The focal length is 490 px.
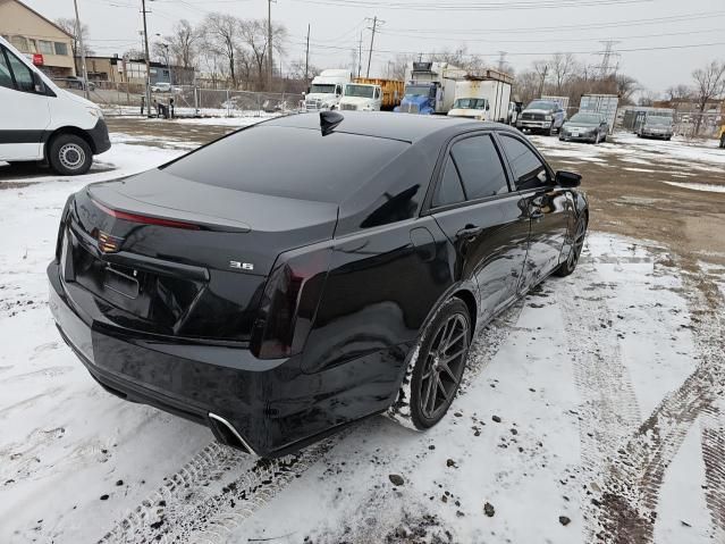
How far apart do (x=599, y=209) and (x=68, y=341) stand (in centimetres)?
861

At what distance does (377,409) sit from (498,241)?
4.44 ft

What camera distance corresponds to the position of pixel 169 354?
5.95ft

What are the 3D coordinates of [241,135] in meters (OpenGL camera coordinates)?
(-0.77, 0.86, -3.12)

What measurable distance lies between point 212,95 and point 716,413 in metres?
34.9

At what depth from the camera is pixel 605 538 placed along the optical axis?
2.02m

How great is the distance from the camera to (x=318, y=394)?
6.13 ft

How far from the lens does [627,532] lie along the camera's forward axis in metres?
2.05

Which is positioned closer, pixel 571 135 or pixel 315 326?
pixel 315 326

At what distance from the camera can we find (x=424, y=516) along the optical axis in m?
2.07

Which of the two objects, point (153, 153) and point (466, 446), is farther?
point (153, 153)

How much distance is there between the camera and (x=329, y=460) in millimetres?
2352

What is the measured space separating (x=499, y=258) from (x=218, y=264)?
185 centimetres

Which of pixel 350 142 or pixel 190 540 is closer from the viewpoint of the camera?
pixel 190 540

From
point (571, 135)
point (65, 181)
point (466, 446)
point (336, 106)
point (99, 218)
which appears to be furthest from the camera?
point (336, 106)

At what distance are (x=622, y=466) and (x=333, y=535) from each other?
1.48 metres

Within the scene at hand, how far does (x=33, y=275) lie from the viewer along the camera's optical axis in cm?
415

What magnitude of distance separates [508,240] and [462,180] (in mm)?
580

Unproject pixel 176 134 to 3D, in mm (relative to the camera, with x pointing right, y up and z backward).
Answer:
(-6616, 4883, -17477)

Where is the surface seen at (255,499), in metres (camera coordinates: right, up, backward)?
(-0.46, -0.98, -2.11)

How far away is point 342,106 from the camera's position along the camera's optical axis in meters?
27.5

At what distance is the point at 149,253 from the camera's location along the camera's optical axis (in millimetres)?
1824

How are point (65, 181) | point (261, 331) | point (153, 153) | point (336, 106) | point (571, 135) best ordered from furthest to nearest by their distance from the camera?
1. point (336, 106)
2. point (571, 135)
3. point (153, 153)
4. point (65, 181)
5. point (261, 331)
